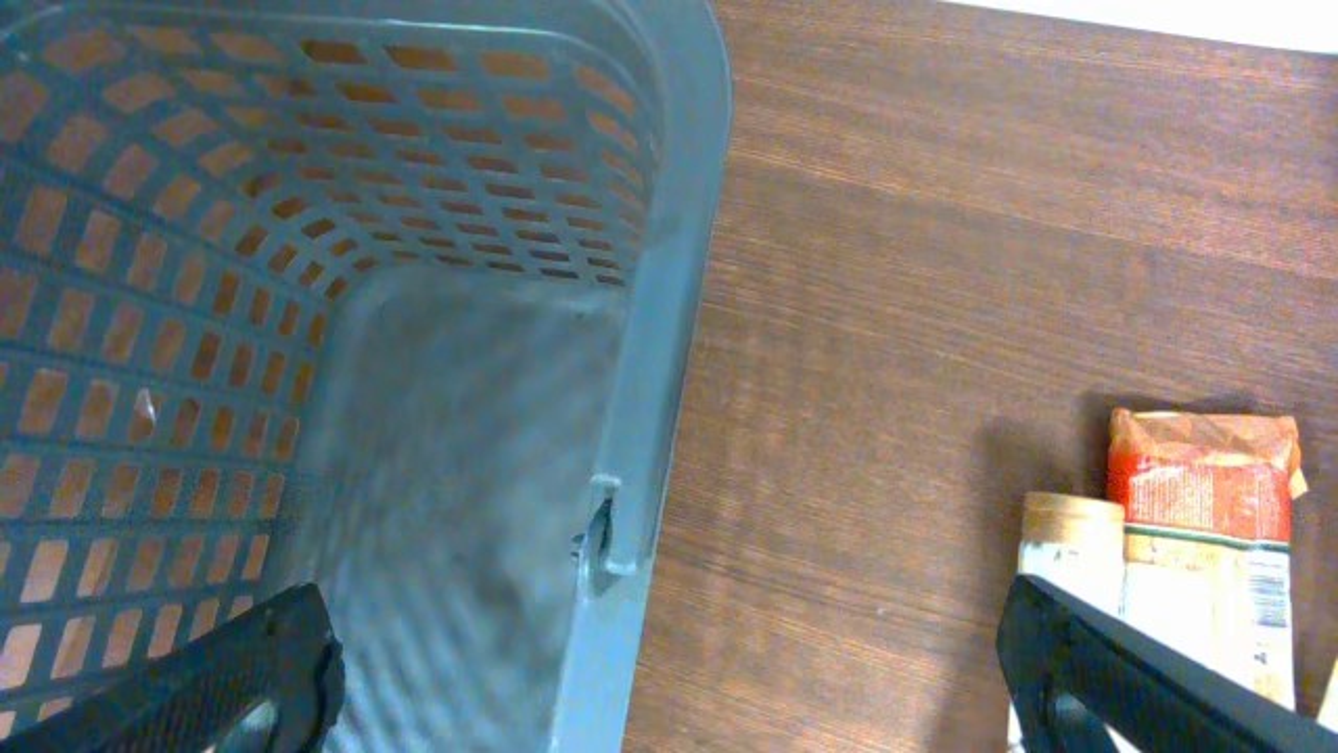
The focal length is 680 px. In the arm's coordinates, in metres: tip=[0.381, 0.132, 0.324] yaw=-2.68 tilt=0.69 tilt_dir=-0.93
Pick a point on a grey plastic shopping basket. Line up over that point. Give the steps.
Grey plastic shopping basket: pixel (360, 199)
Going straight down, the gripper lands at: (747, 552)
Error right in the image ≈ -0.194 m
Error up in the image ≈ 0.179 m
Image right, in the arm's axes = (cos(yaw), sin(yaw)) = (cos(-2.68), sin(-2.68)) = (-0.895, -0.445)
Image up, in the arm's axes = (-sin(yaw), cos(yaw)) = (0.445, -0.895)
Move = error right × image right + error up × image up = -0.194 × (-0.895, -0.445) + 0.179 × (0.445, -0.895) = (0.253, -0.074) m
Goal = tip + move = (0.381, 0.132) + (0.253, -0.074) = (0.634, 0.058) m
Length of the move = √(0.253² + (-0.074)²) = 0.264 m
Lined up already (within 0.02 m)? 0.264 ≥ 0.02, so no
